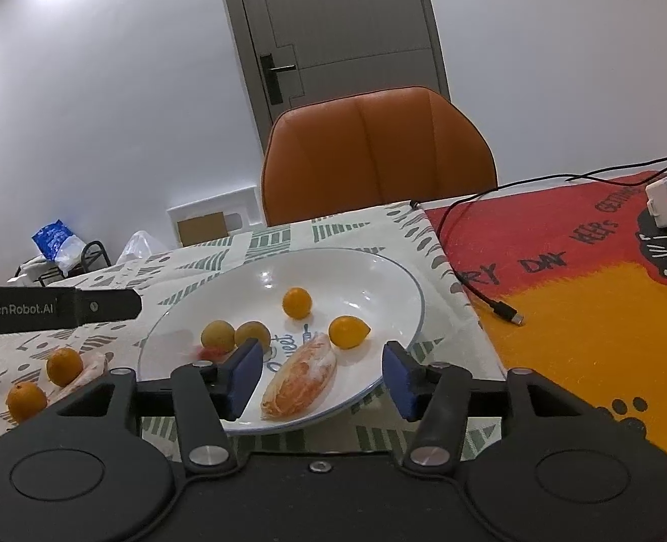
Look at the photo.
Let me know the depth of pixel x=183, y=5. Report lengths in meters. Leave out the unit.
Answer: 1.290
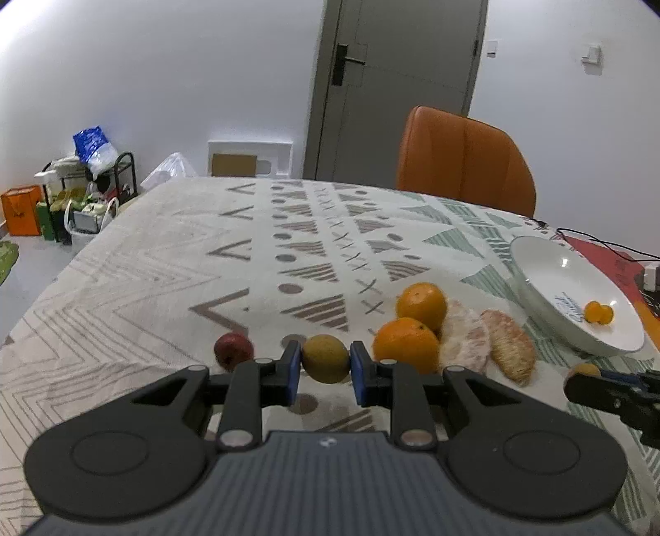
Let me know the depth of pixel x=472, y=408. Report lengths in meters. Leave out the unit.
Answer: 0.067
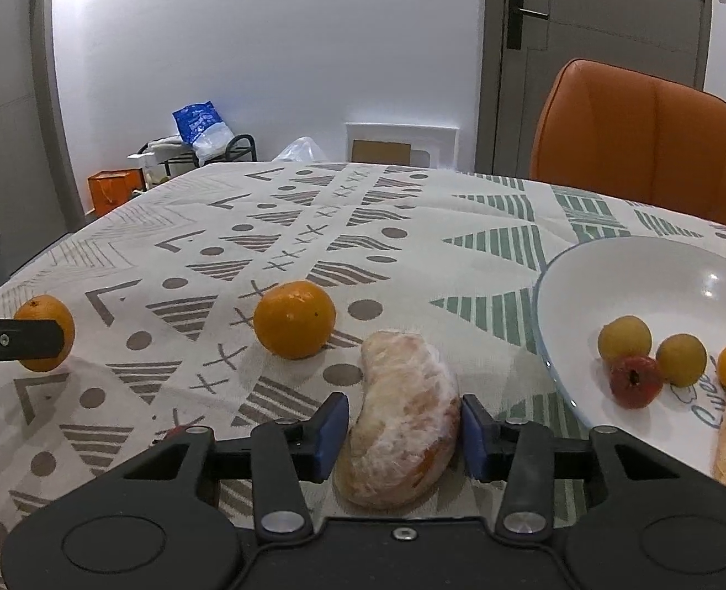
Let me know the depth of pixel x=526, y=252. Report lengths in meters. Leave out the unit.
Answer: 0.270
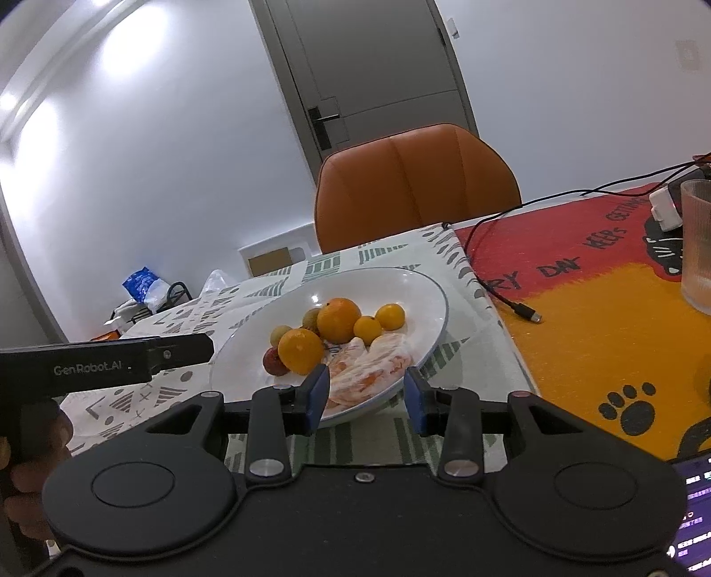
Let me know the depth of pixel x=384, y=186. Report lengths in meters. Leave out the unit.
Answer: 0.747
